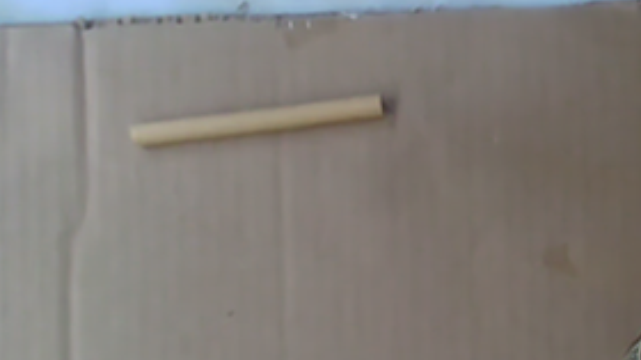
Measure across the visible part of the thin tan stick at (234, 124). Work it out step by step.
True size ≈ 10.1 cm
Edges: (132, 137), (381, 106)
Size in pixels = √((381 − 132)² + (137 − 106)²) = 251 px
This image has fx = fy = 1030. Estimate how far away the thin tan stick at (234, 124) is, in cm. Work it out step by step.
Depth = focal length × true size ÷ size in pixels = 1030 × 10.1 ÷ 251 = 41.4 cm
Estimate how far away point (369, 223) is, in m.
0.421
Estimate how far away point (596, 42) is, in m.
0.424
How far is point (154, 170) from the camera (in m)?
0.421
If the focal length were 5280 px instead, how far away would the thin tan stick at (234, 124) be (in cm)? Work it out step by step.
Depth = focal length × true size ÷ size in pixels = 5280 × 10.1 ÷ 251 = 212.5 cm
